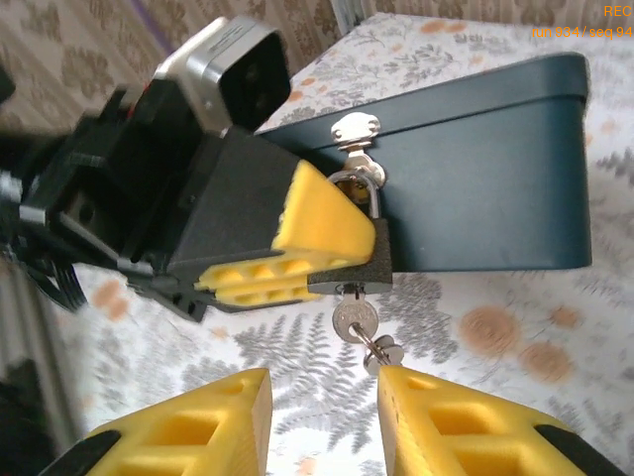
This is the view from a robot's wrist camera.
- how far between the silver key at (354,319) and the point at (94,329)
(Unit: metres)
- 0.414 metres
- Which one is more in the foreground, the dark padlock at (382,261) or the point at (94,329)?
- the dark padlock at (382,261)
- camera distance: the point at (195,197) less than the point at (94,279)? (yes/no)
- yes
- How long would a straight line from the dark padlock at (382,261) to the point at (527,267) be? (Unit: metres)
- 0.051 metres
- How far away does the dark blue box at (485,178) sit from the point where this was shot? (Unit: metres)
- 0.144 metres
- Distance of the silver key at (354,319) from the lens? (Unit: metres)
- 0.138 metres
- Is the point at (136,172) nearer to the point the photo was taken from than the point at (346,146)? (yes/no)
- yes
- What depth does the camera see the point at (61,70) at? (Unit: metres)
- 0.525 metres
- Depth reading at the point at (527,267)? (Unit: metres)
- 0.137 metres
